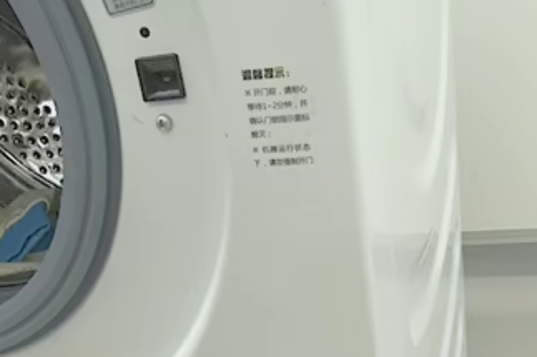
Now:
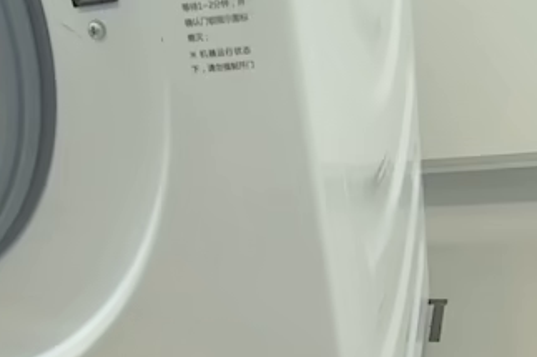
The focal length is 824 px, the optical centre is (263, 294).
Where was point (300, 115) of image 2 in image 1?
[354, 207]
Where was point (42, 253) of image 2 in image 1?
[98, 324]
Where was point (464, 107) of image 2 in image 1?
[500, 179]
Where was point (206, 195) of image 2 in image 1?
[261, 277]
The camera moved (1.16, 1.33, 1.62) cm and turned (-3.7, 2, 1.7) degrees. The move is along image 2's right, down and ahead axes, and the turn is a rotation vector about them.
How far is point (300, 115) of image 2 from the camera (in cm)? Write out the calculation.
Same point in image 1: (354, 207)
Lens distortion: small
Corrected for the turn = (354, 207) rotated by (3.7, -2, -1.7) degrees = (322, 151)
Shift in y = 151 − 115 = 36 px
Pixels from centre = 151 − 294 = -143 px
Depth = (focal length × move down − pixels from centre × move ahead) ÷ shift = (824 × 1.33 − (-143) × 1.62) ÷ 36 = (1095.92 − (-231.66)) ÷ 36 = 1327.58 ÷ 36 = 36.9 cm
